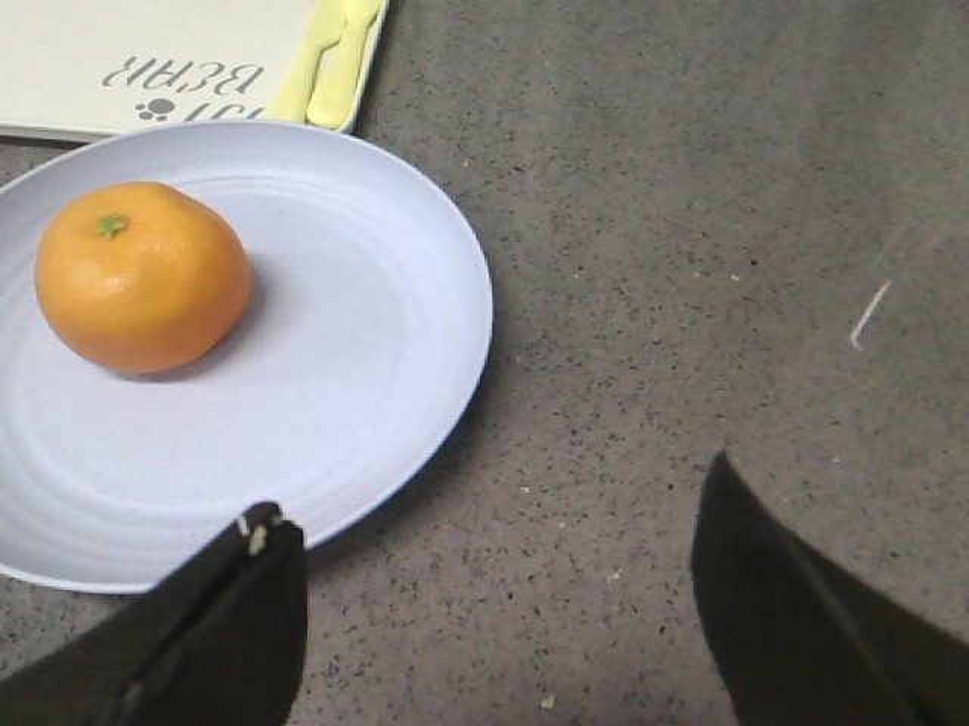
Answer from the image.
Would the claim 'the orange located at column 143, row 276 sits to the left of the yellow utensil located at column 314, row 44 from the camera's view' be a mistake? No
Suppose the orange located at column 143, row 276 and the yellow utensil located at column 314, row 44 were aligned directly in front of the lens, one behind the other. Which would hide the other, the yellow utensil located at column 314, row 44 or the orange located at column 143, row 276? The orange
Which side of the yellow utensil located at column 314, row 44, left or right in the camera view, faces away from the orange located at column 143, row 276? Right
